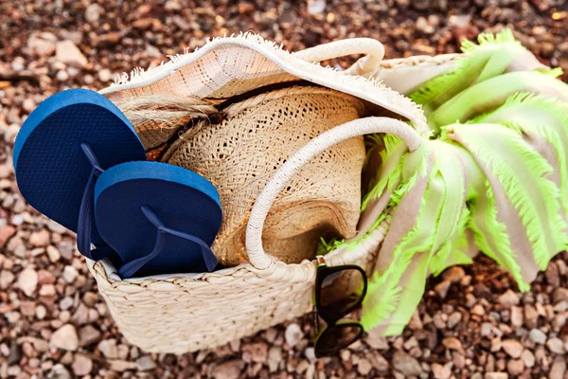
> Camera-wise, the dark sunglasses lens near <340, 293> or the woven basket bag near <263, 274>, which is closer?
woven basket bag
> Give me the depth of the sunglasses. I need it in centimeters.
123.3
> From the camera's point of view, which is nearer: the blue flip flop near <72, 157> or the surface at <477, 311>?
blue flip flop near <72, 157>
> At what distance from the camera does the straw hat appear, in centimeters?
105.5
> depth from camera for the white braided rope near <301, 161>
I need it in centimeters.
99.3
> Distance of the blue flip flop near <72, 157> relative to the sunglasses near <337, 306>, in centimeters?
45.7
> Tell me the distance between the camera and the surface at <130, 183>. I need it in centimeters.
93.1
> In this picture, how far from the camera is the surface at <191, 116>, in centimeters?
104.8
